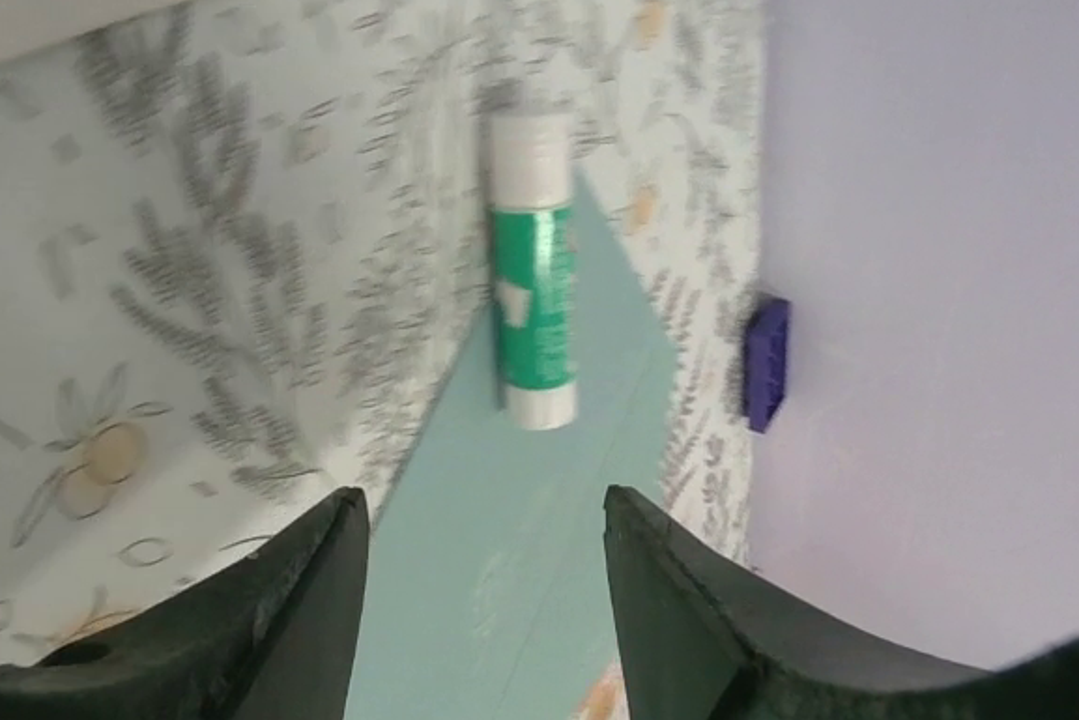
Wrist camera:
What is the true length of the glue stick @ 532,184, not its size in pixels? 3.2 in
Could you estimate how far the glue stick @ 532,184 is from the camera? 7.7 in
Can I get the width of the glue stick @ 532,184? 0.8 in
